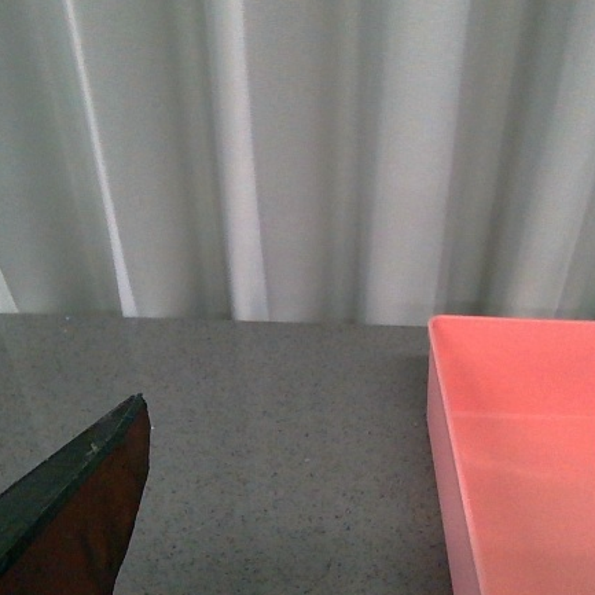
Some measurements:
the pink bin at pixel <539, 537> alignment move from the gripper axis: right 157 mm / down 301 mm
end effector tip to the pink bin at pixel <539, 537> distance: 389 mm
